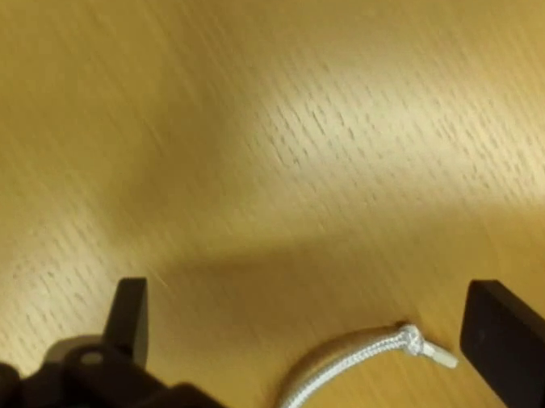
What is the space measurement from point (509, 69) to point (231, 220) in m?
0.127

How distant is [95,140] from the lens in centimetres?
22.9

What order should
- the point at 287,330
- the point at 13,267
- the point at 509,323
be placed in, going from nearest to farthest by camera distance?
the point at 509,323, the point at 13,267, the point at 287,330

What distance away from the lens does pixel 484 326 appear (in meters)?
0.157

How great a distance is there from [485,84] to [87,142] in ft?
0.531

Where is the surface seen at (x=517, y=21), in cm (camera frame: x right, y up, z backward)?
(9.6, 7.3, -25.3)

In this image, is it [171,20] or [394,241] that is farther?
[394,241]

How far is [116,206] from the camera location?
23.3cm

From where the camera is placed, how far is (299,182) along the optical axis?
0.805 ft

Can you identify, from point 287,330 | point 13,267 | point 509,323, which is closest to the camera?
point 509,323

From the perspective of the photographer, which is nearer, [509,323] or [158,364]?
[509,323]

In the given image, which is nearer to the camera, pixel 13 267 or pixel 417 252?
pixel 13 267

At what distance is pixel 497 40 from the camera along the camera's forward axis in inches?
9.93

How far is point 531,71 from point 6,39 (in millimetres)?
209

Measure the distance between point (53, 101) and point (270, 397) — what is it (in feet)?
0.502

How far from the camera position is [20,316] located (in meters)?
0.231

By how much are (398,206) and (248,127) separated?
0.071 meters

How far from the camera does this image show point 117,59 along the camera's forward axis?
22.7cm

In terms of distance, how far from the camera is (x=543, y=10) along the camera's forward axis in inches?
10.00

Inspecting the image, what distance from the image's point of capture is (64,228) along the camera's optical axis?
0.756 feet

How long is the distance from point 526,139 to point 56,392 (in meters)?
0.218

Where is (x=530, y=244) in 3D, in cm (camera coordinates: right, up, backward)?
(10.7, -1.7, -26.6)

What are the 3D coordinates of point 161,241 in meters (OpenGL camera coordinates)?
(-0.045, -0.015, -0.238)
